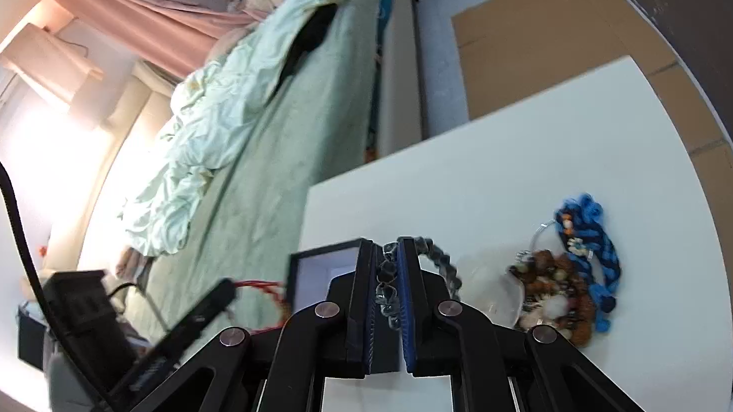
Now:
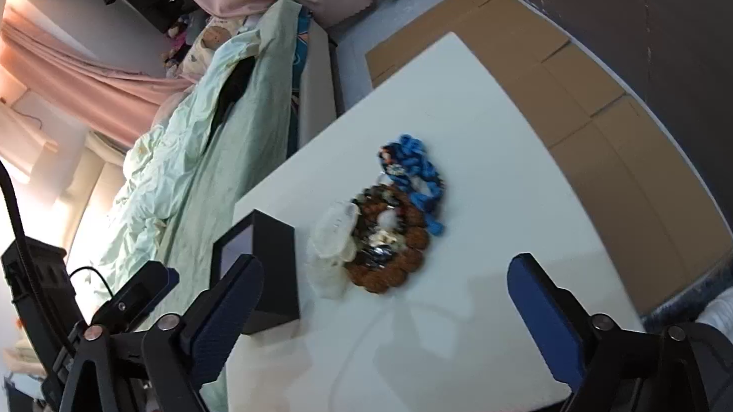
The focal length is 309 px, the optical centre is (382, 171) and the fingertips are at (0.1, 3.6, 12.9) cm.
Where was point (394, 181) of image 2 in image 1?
[573, 261]
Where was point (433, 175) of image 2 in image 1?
[614, 260]
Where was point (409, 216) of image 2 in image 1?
[582, 310]
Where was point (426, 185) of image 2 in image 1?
[603, 271]
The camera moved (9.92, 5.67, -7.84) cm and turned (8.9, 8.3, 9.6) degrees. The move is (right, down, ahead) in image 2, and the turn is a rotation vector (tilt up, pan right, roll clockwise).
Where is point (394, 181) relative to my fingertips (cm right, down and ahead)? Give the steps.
In image 1: (573, 261)
Lens distortion: too large to triangulate
Depth ~ 25.0 cm
Right of the camera = (x - centre x) * depth / focal length = (394 - 382) * 25.0 / 309 = 1.0 cm
Down from the camera = (y - centre y) * depth / focal length = (181 - 171) * 25.0 / 309 = 0.8 cm
Offset = (right, down, depth) - fingertips = (1.0, 0.8, 25.0) - (0.1, 3.6, 12.9) = (0.9, -2.8, 12.1) cm
Between the fingers? no
